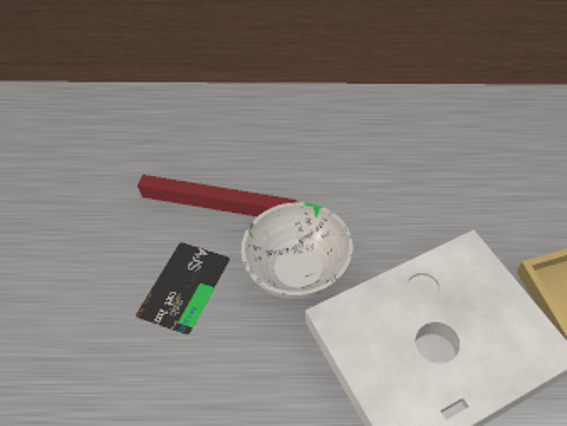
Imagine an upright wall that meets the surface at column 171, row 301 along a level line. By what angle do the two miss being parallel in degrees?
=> 90
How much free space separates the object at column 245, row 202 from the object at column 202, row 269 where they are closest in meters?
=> 0.045
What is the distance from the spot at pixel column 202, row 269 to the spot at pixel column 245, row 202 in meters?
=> 0.078
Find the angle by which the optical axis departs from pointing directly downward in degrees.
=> 37
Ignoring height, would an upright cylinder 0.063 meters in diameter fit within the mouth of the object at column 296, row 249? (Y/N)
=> Y
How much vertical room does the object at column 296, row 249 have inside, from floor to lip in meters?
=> 0.034
